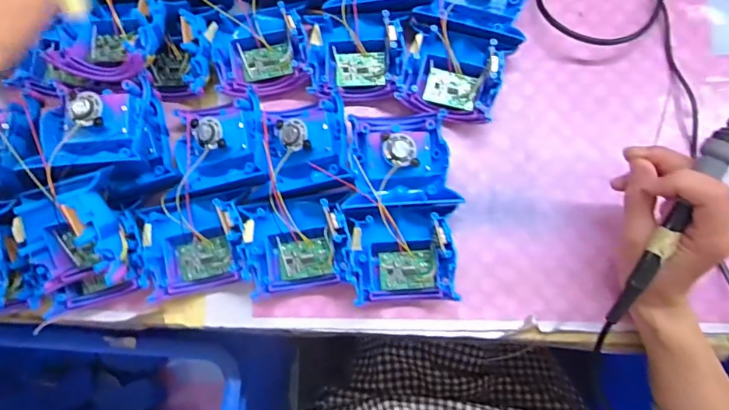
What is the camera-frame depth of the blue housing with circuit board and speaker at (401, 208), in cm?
39.2
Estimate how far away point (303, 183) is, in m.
0.371
